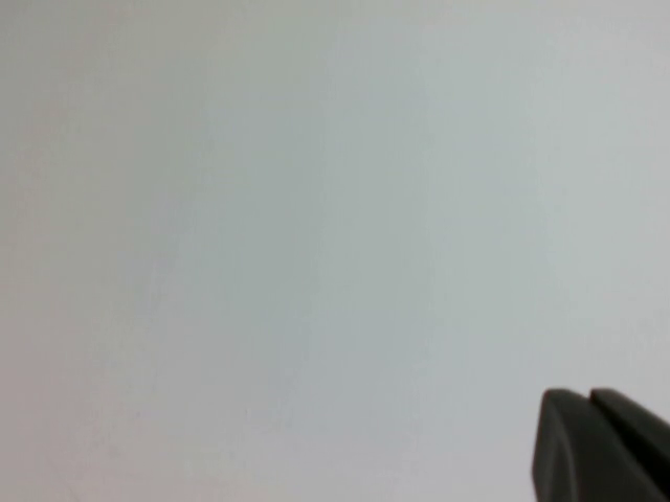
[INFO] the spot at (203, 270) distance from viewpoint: 49.2 centimetres.
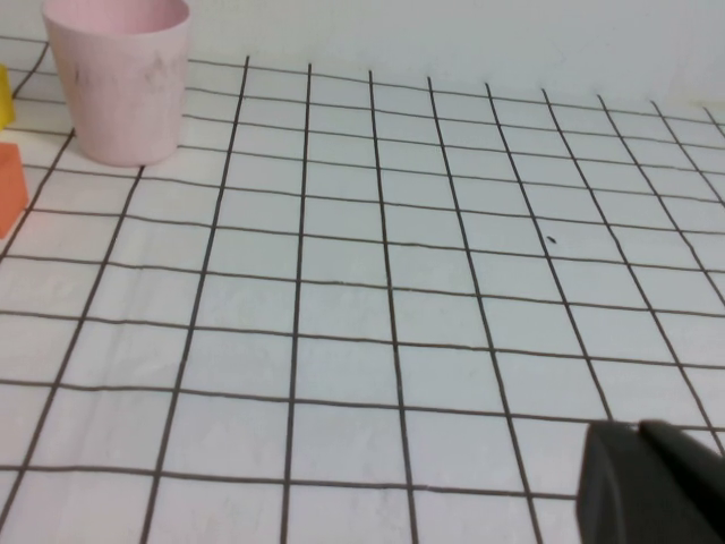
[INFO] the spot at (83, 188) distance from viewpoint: 40.6 centimetres.
